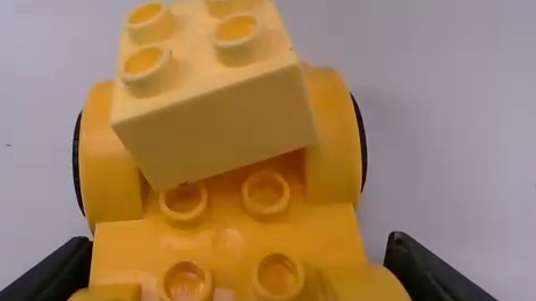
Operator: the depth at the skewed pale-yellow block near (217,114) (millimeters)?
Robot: I'd estimate 76 millimeters.
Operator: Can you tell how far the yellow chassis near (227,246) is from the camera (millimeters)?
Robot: Approximately 84 millimeters.
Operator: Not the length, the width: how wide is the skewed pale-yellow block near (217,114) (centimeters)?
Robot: Maybe 3.2 centimeters.
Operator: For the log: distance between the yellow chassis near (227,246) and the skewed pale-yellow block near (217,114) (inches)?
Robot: 1.0 inches or so.
